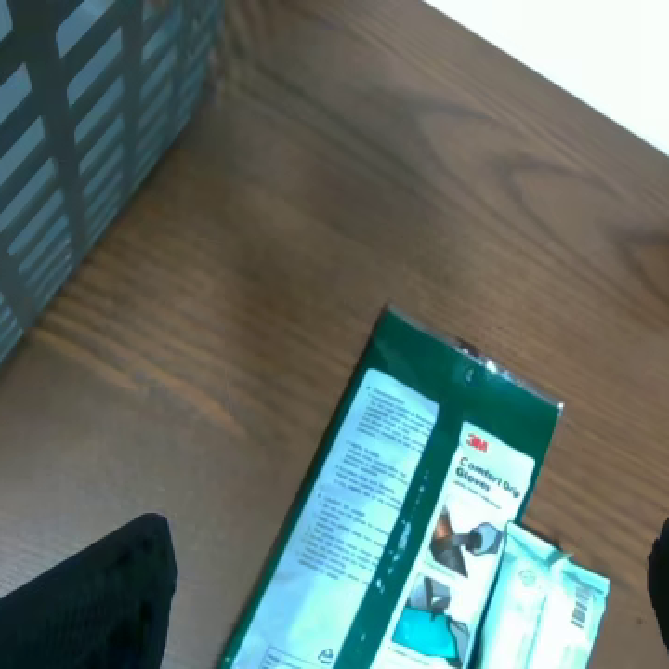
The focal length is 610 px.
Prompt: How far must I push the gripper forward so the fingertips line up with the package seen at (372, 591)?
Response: Approximately 16.7 cm.

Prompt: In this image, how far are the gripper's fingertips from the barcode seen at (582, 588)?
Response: roughly 33.2 cm

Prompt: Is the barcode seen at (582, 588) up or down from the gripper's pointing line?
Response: Shift down.

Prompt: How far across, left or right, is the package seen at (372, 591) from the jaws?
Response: About 1.9 cm left, I think.

